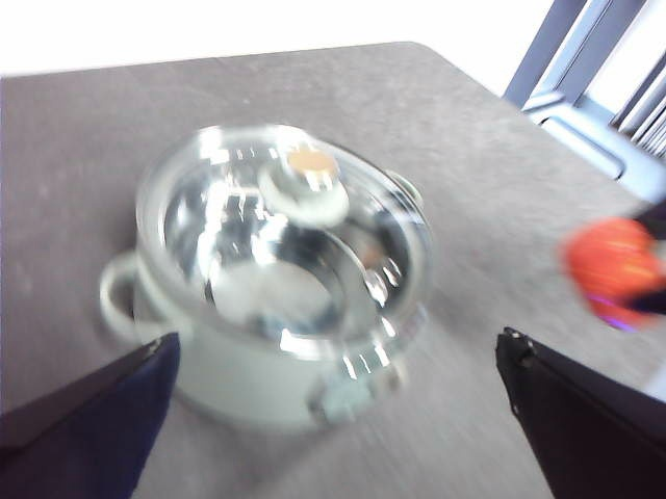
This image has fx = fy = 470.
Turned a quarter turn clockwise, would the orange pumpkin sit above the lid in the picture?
No.
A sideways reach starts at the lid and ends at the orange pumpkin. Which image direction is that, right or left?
Right.
